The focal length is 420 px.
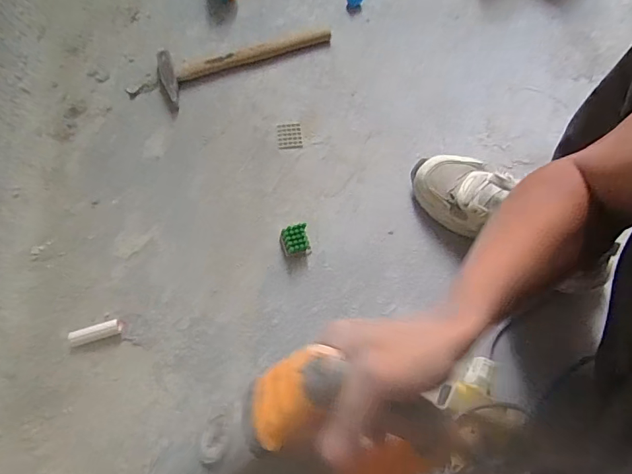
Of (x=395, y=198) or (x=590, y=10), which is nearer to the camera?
(x=395, y=198)

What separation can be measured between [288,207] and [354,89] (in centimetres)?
24.2

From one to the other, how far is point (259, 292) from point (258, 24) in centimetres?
48.0

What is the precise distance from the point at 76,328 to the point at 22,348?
0.233 feet

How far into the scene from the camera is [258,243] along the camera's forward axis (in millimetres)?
637

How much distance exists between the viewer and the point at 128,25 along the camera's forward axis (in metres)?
0.71

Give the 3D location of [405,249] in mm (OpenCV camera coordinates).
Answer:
(135, 20, 639)

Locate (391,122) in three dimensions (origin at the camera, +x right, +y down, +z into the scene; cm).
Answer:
(12.6, -19.2, 70.2)

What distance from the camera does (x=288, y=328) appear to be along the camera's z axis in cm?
60.1

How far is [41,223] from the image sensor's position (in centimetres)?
61.0

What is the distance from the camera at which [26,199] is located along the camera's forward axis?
23.65 inches

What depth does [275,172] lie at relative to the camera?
663mm

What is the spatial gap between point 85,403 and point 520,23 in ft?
3.06

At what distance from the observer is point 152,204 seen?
0.64 m

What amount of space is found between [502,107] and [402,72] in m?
0.18

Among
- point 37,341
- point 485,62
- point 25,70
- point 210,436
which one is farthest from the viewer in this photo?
point 485,62

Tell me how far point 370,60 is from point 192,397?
24.17 inches

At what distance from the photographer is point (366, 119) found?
27.63 inches

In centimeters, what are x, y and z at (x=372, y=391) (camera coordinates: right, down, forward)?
(3.8, 10.4, 28.1)

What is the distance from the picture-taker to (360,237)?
25.41 inches

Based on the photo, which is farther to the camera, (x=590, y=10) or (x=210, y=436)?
(x=590, y=10)

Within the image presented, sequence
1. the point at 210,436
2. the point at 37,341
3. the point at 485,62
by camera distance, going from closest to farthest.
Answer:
the point at 210,436
the point at 37,341
the point at 485,62

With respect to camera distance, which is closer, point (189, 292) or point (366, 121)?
point (189, 292)
